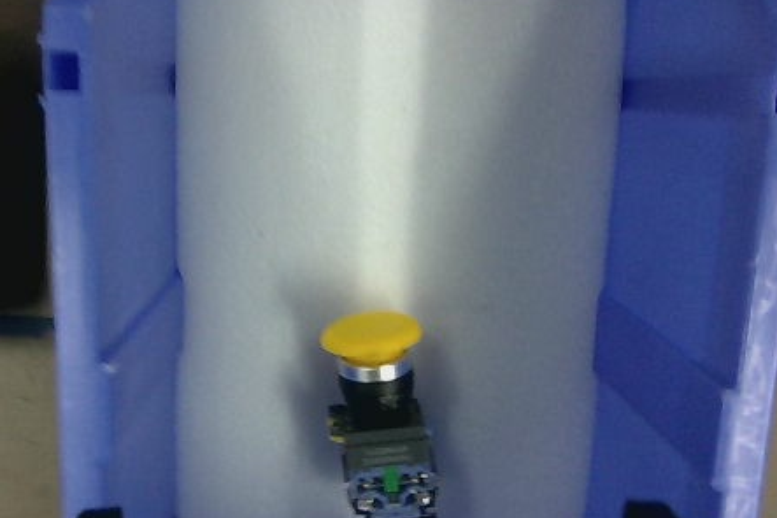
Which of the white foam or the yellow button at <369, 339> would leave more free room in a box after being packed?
the yellow button
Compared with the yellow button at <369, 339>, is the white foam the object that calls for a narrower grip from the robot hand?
no
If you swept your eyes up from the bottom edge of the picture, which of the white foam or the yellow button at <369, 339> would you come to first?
the yellow button
